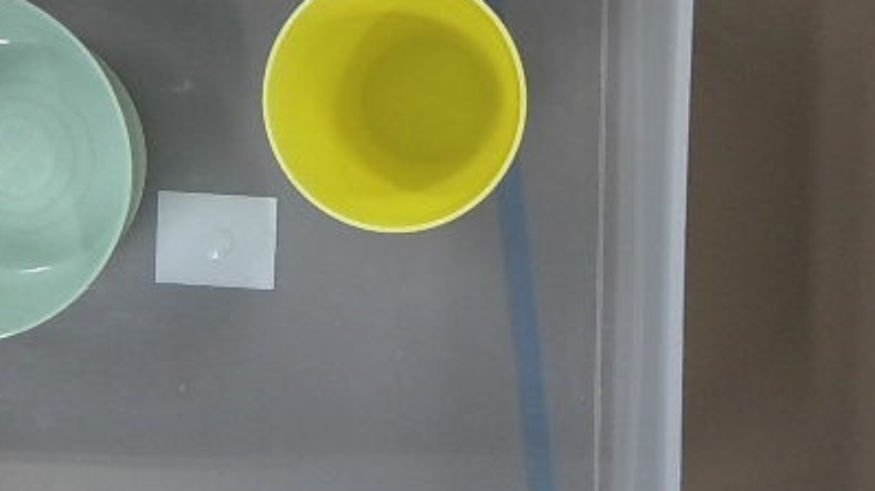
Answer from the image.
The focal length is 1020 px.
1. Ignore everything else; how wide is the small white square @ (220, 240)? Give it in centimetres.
4.7cm, roughly.
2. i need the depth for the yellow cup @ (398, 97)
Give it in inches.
The depth is 14.9in.
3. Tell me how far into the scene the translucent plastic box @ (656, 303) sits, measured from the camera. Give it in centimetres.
Estimated at 29.8cm.
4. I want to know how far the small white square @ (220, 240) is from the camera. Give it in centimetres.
About 38.6cm.
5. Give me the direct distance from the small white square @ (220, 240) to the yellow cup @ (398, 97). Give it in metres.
Best guess: 0.087m.
